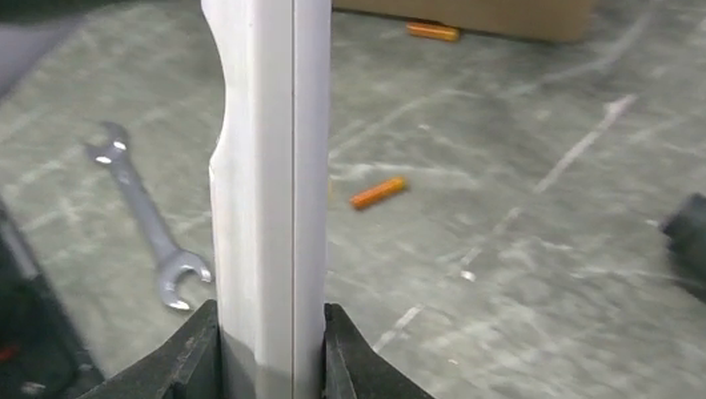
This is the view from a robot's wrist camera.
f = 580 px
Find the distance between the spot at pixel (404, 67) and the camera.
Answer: approximately 0.500 m
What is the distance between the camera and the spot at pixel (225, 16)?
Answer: approximately 0.093 m
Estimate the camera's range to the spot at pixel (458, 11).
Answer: approximately 0.471 m
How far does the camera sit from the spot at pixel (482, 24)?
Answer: approximately 0.477 m
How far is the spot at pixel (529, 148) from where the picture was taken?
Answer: approximately 0.441 m
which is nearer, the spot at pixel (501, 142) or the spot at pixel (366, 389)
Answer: the spot at pixel (366, 389)
